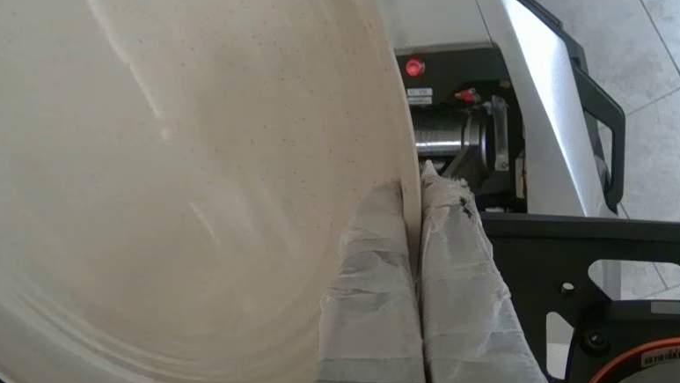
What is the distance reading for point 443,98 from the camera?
0.912m

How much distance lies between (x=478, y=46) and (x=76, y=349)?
763 mm

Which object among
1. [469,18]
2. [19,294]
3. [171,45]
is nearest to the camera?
[171,45]

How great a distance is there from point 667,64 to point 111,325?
3.445 ft

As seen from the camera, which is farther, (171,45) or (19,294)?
(19,294)

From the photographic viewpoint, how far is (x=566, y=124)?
0.845 m

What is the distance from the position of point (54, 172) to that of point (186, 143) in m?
0.054

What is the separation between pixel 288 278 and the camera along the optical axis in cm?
18.5

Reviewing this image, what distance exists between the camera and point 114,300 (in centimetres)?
21.2

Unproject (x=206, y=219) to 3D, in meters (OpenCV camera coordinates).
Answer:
(-0.046, 0.010, 0.200)

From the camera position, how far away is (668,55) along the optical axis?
972 millimetres

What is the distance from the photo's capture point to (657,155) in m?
1.030

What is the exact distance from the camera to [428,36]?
878mm

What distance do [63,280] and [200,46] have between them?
10.4 centimetres

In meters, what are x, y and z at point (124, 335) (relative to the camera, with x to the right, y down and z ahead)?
(-0.080, 0.053, 0.210)

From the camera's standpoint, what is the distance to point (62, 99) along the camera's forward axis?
0.199 m

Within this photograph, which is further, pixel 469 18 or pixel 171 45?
pixel 469 18

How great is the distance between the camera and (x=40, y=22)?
189mm

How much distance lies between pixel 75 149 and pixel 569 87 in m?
0.774

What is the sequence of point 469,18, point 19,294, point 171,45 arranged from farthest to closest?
1. point 469,18
2. point 19,294
3. point 171,45

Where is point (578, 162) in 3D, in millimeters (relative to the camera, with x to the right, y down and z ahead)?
(367, -44, 852)

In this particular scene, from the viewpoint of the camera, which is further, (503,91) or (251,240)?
(503,91)

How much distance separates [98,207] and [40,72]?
0.049m
